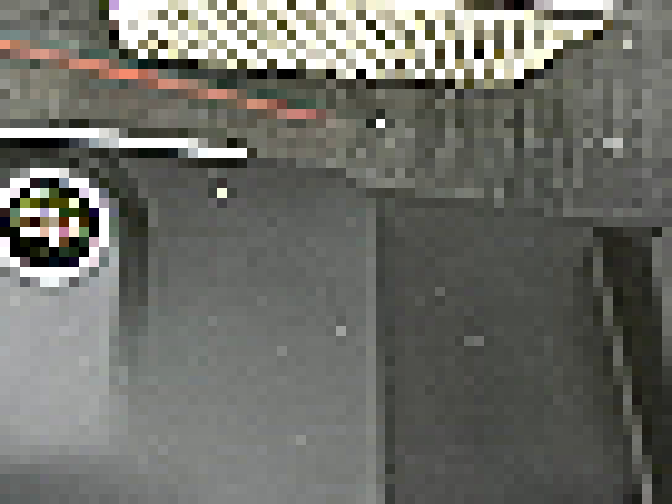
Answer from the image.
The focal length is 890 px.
Seen from the camera, the surface at x=558, y=370 lies at a depth of 21.8 inches.
Of the surface at x=380, y=291 and the surface at x=172, y=479, the shallower in depth is the surface at x=172, y=479.
Of the pair the surface at x=133, y=242 and the surface at x=637, y=311, the one farther out is the surface at x=637, y=311.
Between the surface at x=74, y=489 and the surface at x=311, y=360, the one closer to the camera is the surface at x=74, y=489.
The direct distance between the surface at x=558, y=370 and the surface at x=311, y=360 works out to 7.1 inches.
